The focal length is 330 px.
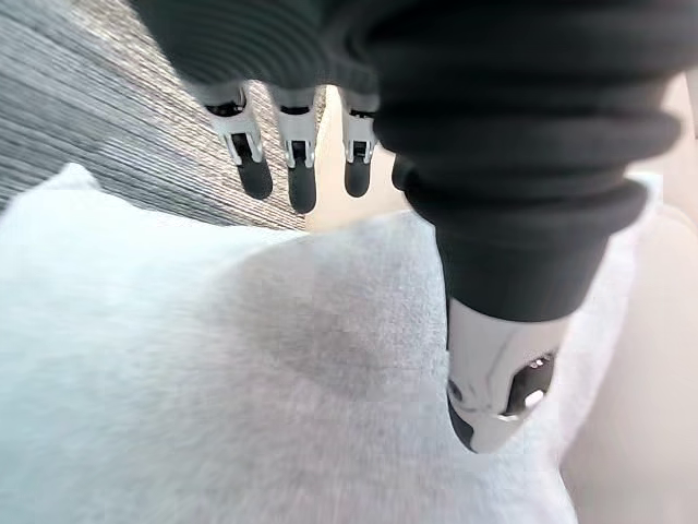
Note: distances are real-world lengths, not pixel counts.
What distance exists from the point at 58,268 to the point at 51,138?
15.2 centimetres

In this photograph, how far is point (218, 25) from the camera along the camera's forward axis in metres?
0.067

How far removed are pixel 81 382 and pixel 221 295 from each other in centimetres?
4.8

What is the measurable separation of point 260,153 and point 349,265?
67 mm

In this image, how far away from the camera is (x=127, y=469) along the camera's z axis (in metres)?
0.087

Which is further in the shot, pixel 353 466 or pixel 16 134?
pixel 16 134

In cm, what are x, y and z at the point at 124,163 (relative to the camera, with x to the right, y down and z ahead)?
(-18.2, -8.4, 26.0)

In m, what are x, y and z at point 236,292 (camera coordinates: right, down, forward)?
(-0.046, 0.008, 0.125)

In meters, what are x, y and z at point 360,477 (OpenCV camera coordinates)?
(0.001, 0.057, 0.091)

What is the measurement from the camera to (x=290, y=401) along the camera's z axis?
0.100 metres

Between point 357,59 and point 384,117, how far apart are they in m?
0.012

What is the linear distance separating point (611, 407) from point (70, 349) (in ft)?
0.702

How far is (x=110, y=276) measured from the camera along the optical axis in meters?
0.135

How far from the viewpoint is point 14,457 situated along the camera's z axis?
0.294ft

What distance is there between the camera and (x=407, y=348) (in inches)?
4.42

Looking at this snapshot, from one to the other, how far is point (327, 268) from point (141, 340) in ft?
0.224

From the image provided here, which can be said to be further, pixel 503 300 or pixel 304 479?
pixel 304 479

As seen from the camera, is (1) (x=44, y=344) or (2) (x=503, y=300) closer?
(2) (x=503, y=300)

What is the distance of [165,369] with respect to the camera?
10.4 cm

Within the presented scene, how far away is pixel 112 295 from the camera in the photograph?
127 millimetres

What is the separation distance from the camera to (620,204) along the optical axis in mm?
62

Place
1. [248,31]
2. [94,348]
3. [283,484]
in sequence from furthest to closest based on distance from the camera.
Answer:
[94,348]
[283,484]
[248,31]

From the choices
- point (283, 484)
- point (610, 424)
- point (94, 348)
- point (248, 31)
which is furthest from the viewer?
point (610, 424)
